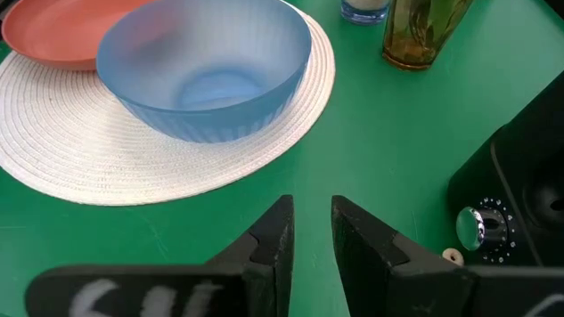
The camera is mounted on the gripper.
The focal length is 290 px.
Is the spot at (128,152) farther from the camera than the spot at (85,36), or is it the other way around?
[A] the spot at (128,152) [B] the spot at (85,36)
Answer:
B
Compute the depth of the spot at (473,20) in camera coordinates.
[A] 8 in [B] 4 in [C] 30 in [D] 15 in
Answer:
D
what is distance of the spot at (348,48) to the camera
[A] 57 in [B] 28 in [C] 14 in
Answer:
C
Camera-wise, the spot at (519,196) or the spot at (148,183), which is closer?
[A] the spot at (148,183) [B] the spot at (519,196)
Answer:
B
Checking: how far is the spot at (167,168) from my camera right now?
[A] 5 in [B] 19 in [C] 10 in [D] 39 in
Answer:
C
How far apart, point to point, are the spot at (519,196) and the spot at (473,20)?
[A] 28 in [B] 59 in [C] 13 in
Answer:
C
